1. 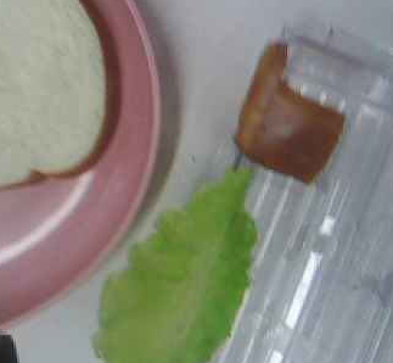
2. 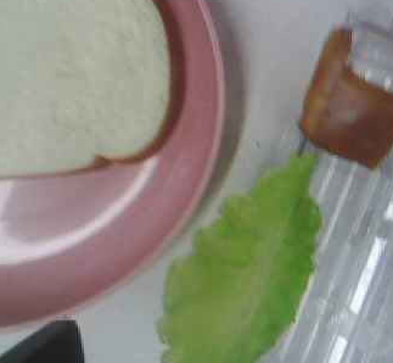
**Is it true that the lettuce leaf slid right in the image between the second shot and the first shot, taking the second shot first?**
No.

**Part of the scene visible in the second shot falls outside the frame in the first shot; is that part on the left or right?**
Left.

